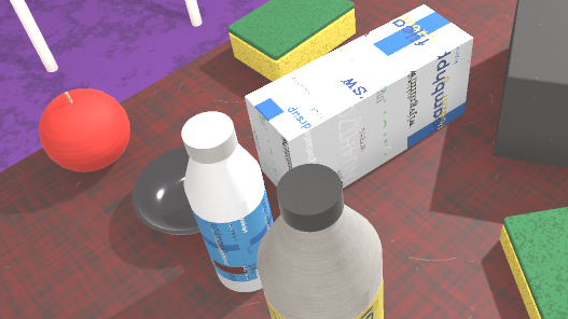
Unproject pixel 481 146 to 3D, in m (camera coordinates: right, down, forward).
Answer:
(0.168, -0.011, 0.527)

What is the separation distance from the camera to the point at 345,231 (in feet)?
0.991

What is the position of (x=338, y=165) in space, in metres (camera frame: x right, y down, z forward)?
(0.043, 0.005, 0.492)

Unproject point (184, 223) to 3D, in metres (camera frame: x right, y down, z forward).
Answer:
(-0.077, 0.050, 0.508)

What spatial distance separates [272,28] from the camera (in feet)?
1.985

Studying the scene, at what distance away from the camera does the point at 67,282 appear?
19.34 inches

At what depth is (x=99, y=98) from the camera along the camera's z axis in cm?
53.3

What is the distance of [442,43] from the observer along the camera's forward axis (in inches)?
19.21

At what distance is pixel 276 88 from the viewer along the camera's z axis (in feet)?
1.561

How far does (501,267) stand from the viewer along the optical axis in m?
0.449

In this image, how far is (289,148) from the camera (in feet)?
1.461

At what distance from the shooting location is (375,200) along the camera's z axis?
503 millimetres
